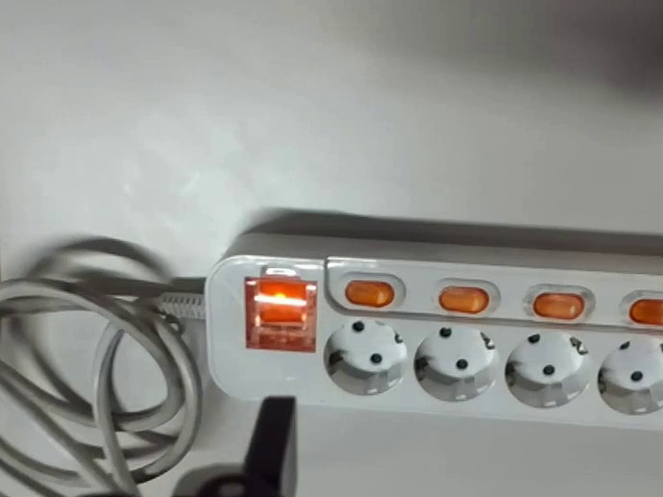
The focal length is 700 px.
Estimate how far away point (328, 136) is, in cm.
32.5
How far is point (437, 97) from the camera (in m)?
0.314
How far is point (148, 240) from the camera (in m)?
0.352
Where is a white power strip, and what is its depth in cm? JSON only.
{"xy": [462, 331], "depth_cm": 32.5}
